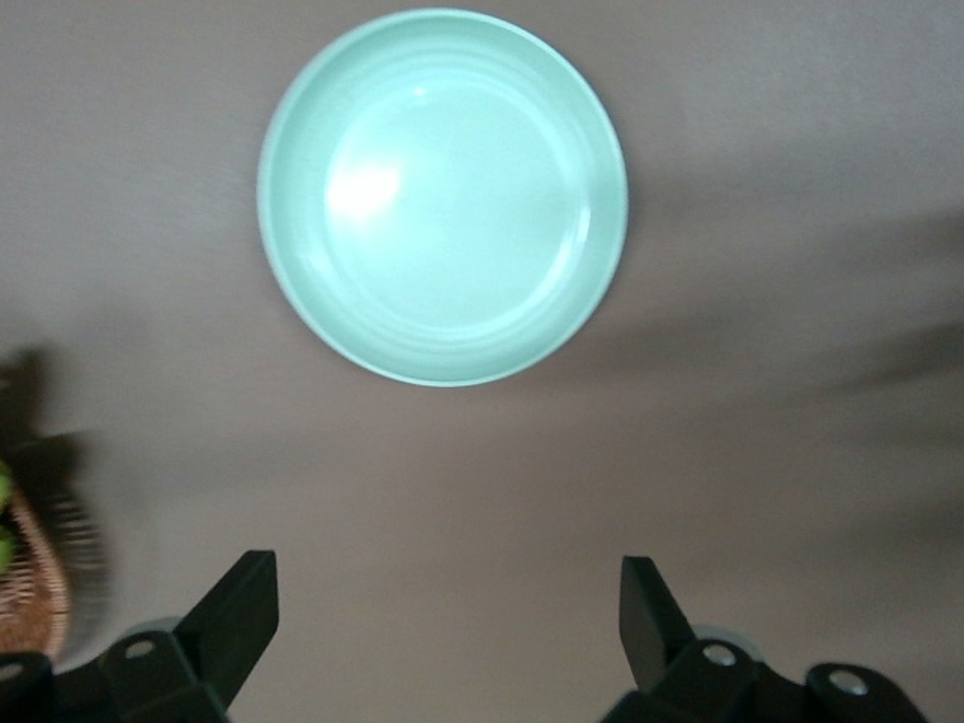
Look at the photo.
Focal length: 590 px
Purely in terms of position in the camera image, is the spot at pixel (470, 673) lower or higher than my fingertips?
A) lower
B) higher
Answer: A
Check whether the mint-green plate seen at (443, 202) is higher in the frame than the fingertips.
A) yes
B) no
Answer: A
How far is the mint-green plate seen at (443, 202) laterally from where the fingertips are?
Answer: left 15 mm
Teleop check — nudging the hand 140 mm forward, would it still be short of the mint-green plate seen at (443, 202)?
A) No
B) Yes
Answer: B
